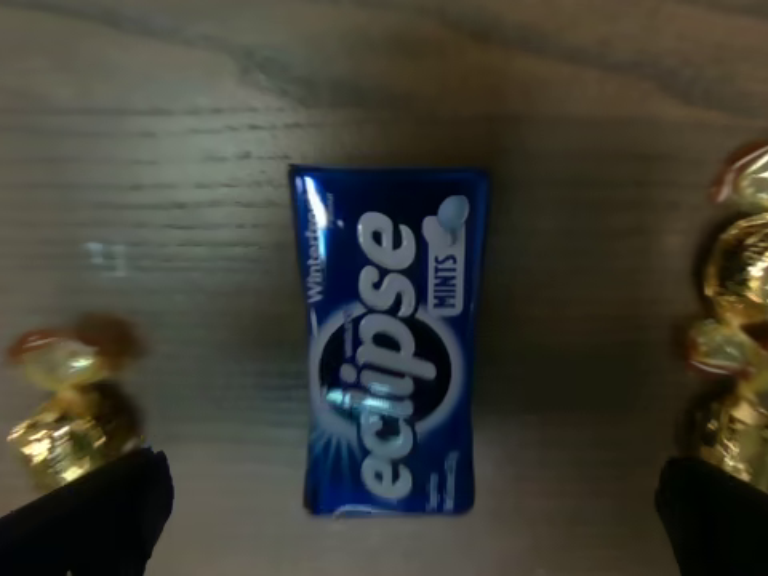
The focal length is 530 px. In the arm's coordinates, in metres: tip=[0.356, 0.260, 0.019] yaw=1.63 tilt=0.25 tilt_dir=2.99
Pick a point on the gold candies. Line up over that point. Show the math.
Gold candies: at (756, 263)
Where the gripper would land: (419, 440)
Error right in the picture ≈ 0.075 m
Error up in the picture ≈ 0.034 m
Picture right, in the arm's axes = (cos(yaw), sin(yaw)) = (cos(1.63), sin(1.63)) = (-0.059, 0.998)
Picture up, in the arm's axes = (-sin(yaw), cos(yaw)) = (-0.998, -0.059)
Move = error right × picture right + error up × picture up = 0.075 × (-0.059, 0.998) + 0.034 × (-0.998, -0.059) = (-0.038, 0.073) m
New position = tip + move = (0.356, 0.260) + (-0.038, 0.073) = (0.318, 0.333) m
Distance to move = √((-0.038)² + 0.073²) = 0.082 m
Lined up already (within 0.02 m)? 0.082 ≥ 0.02, so no
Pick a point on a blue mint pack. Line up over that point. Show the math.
Blue mint pack: at (389, 346)
Where the gripper would land: (419, 440)
Error right in the picture ≈ -0.006 m
Error up in the picture ≈ 0.019 m
Picture right, in the arm's axes = (cos(yaw), sin(yaw)) = (cos(1.63), sin(1.63)) = (-0.059, 0.998)
Picture up, in the arm's axes = (-sin(yaw), cos(yaw)) = (-0.998, -0.059)
Move = error right × picture right + error up × picture up = -0.006 × (-0.059, 0.998) + 0.019 × (-0.998, -0.059) = (-0.019, -0.007) m
New position = tip + move = (0.356, 0.260) + (-0.019, -0.007) = (0.337, 0.253) m
Distance to move = √((-0.019)² + (-0.007)²) = 0.02025 m
Lined up already (within 0.02 m)? 0.02025 ≥ 0.02, so no
